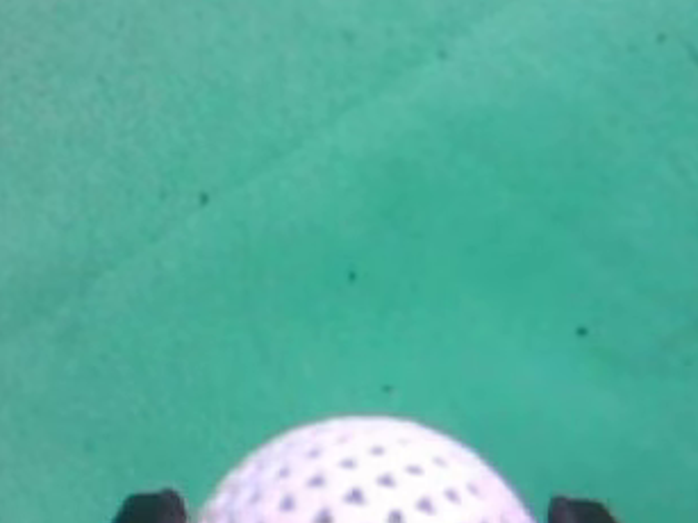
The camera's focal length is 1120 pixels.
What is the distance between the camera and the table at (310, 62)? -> Roughly 14.4 cm
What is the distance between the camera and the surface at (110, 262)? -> Roughly 14.0 cm
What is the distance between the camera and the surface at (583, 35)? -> Roughly 14.7 cm
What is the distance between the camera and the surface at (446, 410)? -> Roughly 14.1 cm
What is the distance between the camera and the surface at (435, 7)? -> Roughly 14.6 cm
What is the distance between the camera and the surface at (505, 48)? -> Roughly 14.6 cm
